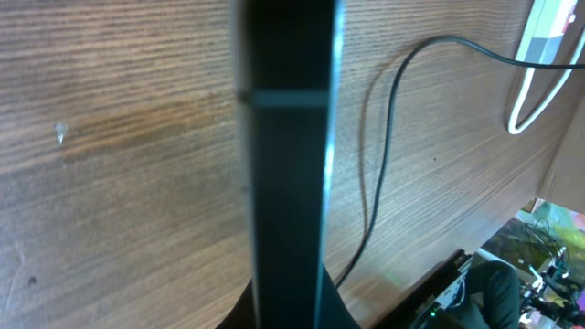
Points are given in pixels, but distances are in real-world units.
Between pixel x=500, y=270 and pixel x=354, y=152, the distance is 69.2 inches.
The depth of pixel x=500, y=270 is 60.4 inches.
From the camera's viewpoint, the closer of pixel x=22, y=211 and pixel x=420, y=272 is pixel x=22, y=211.
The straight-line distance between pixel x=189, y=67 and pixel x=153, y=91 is 0.8 inches.
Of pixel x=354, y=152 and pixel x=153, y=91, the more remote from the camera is pixel x=354, y=152.
